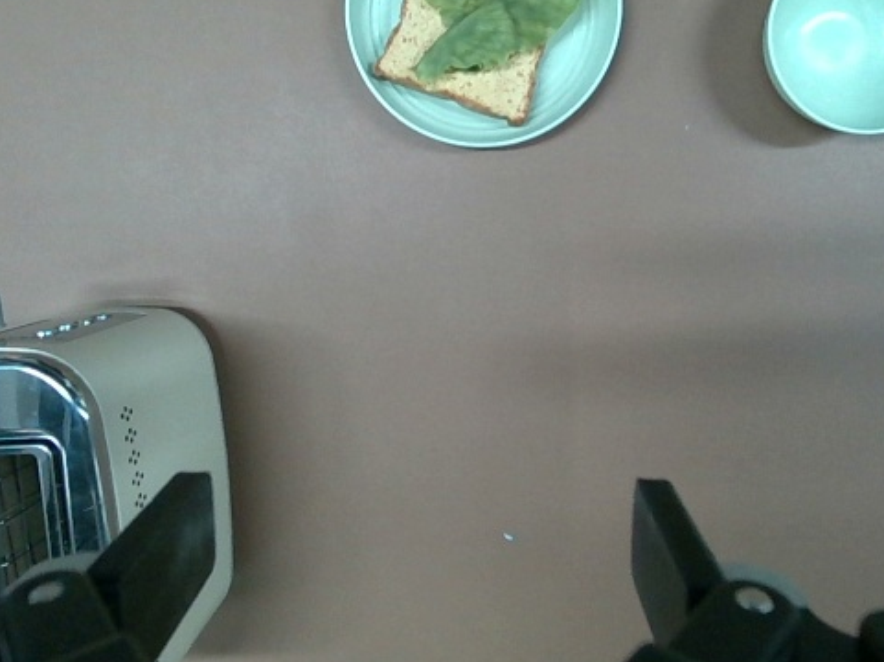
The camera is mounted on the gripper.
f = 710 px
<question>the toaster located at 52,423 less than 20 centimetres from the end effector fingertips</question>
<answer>No.</answer>
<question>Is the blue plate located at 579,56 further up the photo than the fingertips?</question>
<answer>Yes.</answer>
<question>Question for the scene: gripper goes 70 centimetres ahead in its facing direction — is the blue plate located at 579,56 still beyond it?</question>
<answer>No.</answer>
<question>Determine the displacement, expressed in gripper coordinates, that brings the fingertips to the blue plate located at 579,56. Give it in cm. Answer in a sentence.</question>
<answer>It's 9.1 centimetres to the right, 17.1 centimetres up and 37.4 centimetres forward in the gripper's frame.</answer>
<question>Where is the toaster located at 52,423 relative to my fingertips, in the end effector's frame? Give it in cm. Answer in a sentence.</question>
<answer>Move the gripper 21.7 centimetres to the left, 5.3 centimetres down and 21.7 centimetres forward.</answer>
